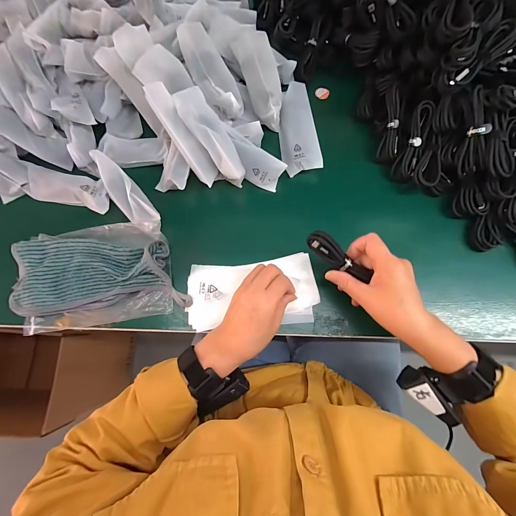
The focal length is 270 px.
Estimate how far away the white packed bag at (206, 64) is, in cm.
40.5
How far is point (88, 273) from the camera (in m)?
0.368
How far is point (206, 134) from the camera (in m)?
0.384
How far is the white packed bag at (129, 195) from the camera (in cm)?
39.6
